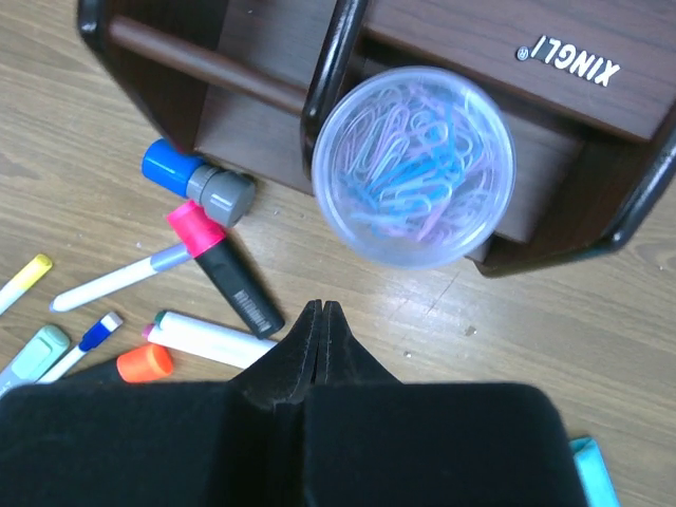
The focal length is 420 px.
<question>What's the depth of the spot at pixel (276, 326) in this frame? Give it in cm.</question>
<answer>29 cm</answer>
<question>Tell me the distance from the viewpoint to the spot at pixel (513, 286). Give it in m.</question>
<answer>0.27 m</answer>
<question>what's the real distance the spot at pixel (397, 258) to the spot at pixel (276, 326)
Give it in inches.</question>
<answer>7 in</answer>
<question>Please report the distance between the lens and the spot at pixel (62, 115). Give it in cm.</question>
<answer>27 cm</answer>
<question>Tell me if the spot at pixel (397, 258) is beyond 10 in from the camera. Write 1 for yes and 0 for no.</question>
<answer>0</answer>
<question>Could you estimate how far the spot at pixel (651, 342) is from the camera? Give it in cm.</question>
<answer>27 cm</answer>
